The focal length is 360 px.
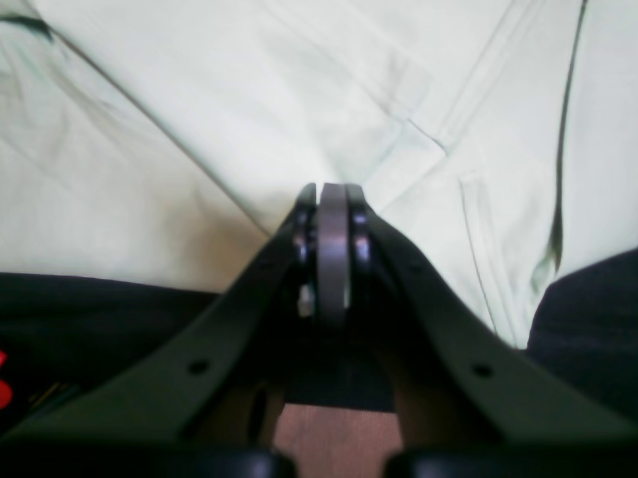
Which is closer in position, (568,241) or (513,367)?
(513,367)

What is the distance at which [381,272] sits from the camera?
0.089 meters

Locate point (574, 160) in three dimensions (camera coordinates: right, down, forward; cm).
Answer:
(11.5, -3.6, 15.8)

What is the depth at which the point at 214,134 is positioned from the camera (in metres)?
0.170

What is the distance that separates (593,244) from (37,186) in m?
0.271

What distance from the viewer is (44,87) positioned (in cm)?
18.2

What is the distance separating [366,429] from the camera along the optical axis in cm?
19.3

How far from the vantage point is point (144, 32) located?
16.7 cm

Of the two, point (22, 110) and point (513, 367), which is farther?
point (22, 110)

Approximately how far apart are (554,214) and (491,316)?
5.5 centimetres

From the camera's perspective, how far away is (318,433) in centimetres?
19.6

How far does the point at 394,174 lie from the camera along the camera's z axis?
16.7cm

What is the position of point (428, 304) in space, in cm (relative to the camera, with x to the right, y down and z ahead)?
(2.2, 1.3, 7.3)

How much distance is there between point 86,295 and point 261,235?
103mm

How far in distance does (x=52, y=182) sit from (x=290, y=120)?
125 mm

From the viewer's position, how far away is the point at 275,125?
0.168 meters

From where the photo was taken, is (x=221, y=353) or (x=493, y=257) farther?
(x=493, y=257)
